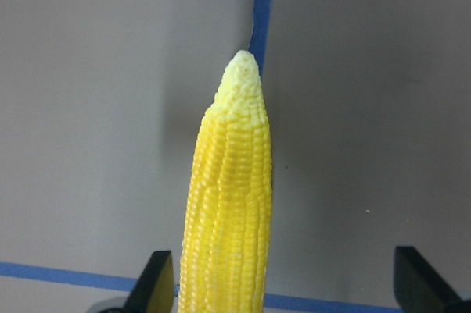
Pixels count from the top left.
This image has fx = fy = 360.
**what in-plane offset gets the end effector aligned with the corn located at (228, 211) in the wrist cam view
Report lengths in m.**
0.024 to the left / 0.013 up

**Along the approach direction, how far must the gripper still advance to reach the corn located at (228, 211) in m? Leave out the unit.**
0.023

